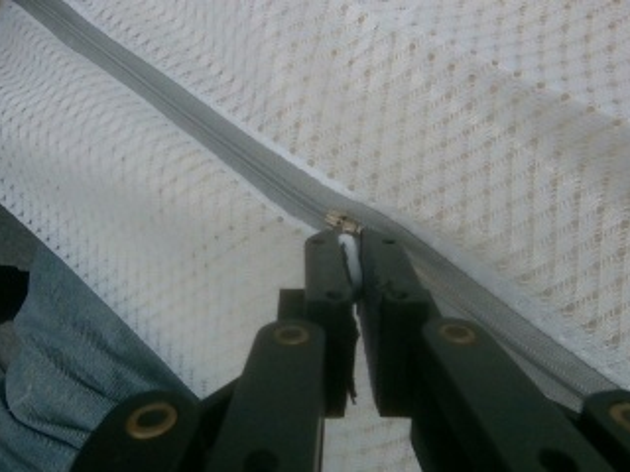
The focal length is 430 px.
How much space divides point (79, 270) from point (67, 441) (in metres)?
0.12

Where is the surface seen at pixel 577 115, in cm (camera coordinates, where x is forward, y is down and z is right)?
(13.0, -3.7, 8.0)

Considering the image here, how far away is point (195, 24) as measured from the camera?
0.587 ft

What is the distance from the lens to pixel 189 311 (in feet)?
0.57

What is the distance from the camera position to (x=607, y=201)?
128mm

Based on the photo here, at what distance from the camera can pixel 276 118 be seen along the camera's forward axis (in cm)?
16.4

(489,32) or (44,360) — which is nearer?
(489,32)

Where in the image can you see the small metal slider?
[341,219]

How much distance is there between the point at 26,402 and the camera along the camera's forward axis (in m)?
0.26

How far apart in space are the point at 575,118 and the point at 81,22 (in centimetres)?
21.2

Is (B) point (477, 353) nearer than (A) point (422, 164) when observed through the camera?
Yes

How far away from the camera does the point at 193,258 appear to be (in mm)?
173

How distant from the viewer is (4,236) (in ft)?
3.54

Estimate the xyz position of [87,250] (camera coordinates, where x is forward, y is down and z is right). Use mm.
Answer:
(191, 7, -103)

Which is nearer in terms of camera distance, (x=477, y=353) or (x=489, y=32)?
(x=477, y=353)

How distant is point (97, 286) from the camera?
188 millimetres

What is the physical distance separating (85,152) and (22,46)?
7.2cm

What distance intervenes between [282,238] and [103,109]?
10.7cm
